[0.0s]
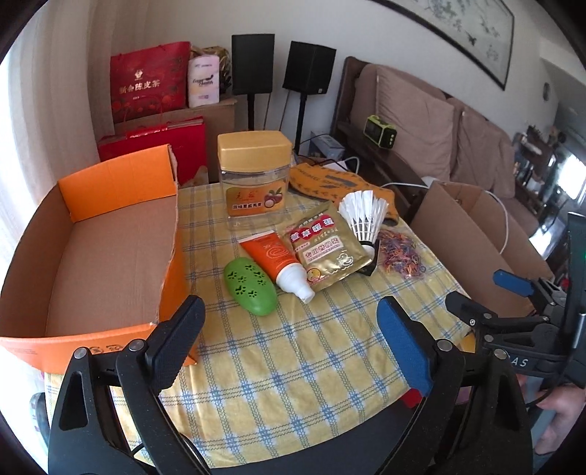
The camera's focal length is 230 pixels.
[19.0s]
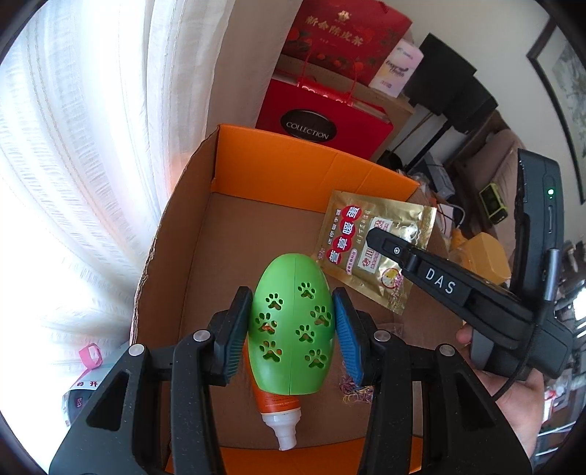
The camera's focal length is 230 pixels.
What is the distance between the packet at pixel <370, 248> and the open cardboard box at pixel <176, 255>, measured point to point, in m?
0.161 m
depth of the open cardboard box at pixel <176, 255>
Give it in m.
0.155 m
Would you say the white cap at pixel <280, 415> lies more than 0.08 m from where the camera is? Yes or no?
yes
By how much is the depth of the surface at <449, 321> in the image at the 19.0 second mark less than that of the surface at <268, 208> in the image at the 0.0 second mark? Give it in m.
0.133 m
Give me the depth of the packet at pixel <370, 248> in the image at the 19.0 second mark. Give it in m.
0.192 m
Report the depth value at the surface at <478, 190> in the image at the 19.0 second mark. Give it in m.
0.692 m
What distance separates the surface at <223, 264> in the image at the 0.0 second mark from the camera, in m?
0.270 m
